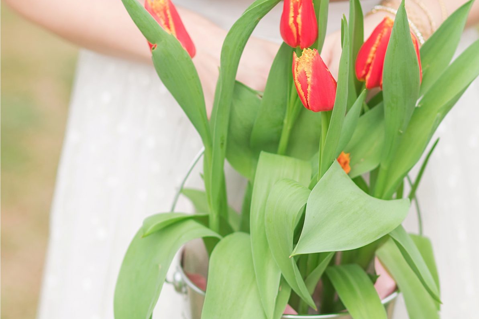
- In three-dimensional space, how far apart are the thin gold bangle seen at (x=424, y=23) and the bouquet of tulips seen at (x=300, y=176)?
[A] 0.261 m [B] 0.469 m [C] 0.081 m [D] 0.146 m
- A
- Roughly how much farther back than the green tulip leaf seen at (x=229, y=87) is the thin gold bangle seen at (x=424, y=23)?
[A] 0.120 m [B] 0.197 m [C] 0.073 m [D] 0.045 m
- B
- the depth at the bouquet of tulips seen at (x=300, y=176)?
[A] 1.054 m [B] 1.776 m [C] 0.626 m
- A
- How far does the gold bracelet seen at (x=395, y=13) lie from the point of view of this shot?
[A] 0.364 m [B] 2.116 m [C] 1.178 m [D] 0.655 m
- C
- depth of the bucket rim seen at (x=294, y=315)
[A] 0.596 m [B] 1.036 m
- B
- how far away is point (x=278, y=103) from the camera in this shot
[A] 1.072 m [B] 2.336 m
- A
